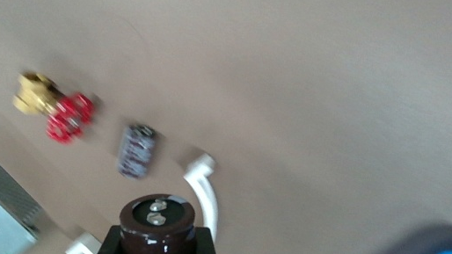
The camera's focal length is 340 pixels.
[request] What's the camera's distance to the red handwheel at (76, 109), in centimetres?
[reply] 30.7
